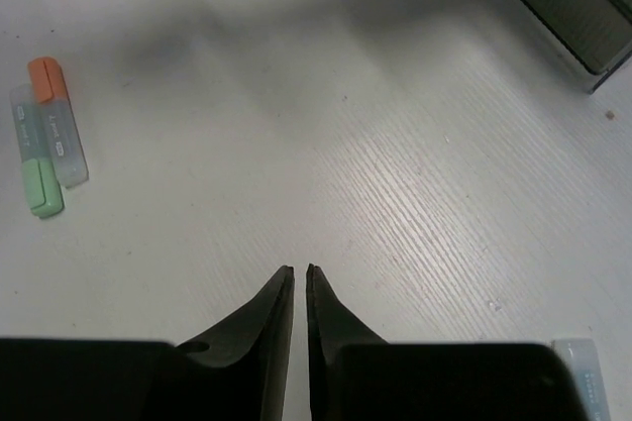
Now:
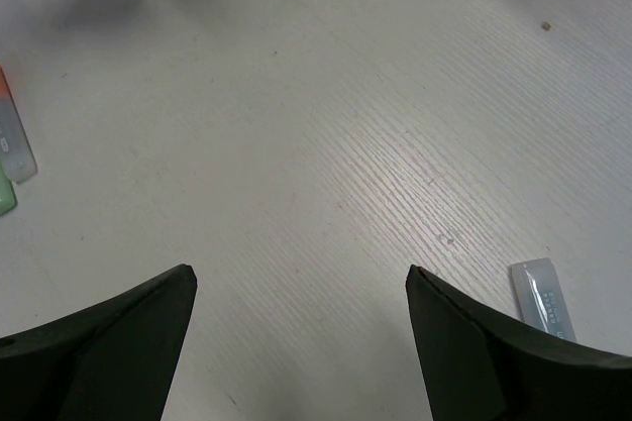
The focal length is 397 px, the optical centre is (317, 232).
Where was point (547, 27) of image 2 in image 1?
[611, 117]
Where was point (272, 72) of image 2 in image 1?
[340, 116]
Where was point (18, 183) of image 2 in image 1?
[67, 187]
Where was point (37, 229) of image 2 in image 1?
[83, 237]
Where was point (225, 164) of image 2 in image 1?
[284, 201]
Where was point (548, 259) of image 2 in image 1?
[591, 341]
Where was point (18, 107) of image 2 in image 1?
[75, 110]
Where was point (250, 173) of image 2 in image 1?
[309, 213]
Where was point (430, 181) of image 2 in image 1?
[485, 248]
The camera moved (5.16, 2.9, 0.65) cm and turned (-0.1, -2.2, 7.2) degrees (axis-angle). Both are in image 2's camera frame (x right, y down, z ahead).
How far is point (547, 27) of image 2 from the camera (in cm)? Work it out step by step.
Match in image 1: (611, 117)
Lens distortion: small
Without the rotation = (611, 117) rotated by (0.1, 2.2, -7.2) degrees = (618, 75)
Shift in x = 618 - 547 = 71 px
Pixels from centre = 618 - 317 = 301 px
Depth = (focal length × move right - pixels from centre × move ahead) / shift = (397 × 5.16 - 301 × 0.65) / 71 = (2048.52 - 195.65) / 71 = 1852.87 / 71 = 26.1 cm
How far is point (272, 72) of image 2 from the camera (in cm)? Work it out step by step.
Match in image 1: (340, 116)
Lens distortion: small
Without the rotation = (340, 116) rotated by (0.1, 2.2, -7.2) degrees = (340, 112)
Shift in x = 340 - 272 = 68 px
Pixels from centre = 340 - 317 = 23 px
Depth = (focal length × move right - pixels from centre × move ahead) / shift = (397 × 5.16 - 23 × 0.65) / 68 = (2048.52 - 14.95) / 68 = 2033.57 / 68 = 29.9 cm
